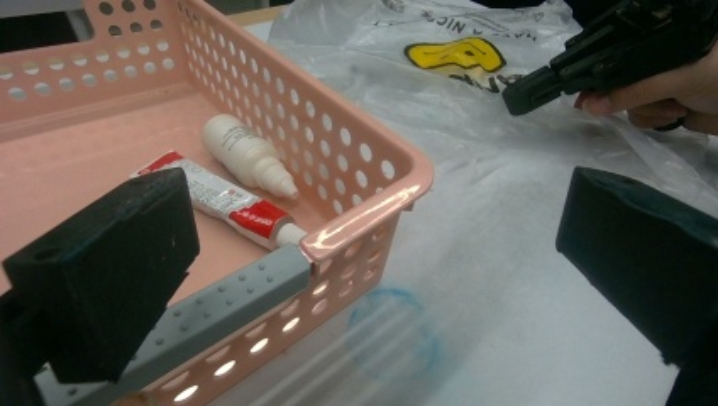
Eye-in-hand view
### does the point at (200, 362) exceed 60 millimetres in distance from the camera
yes

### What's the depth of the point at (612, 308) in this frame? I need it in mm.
200 millimetres

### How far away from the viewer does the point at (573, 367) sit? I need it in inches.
6.9 inches

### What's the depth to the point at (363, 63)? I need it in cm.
38.7 centimetres

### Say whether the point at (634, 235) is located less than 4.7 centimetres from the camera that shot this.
no

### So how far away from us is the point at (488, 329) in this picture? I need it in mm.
186 millimetres

